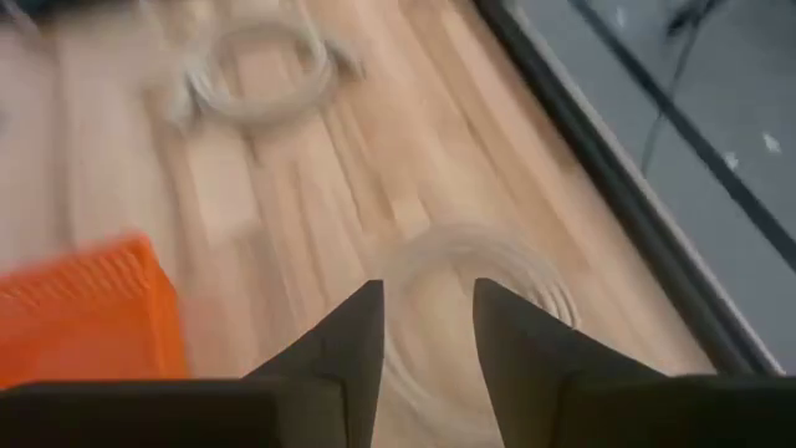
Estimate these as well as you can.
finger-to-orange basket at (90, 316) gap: 0.272 m
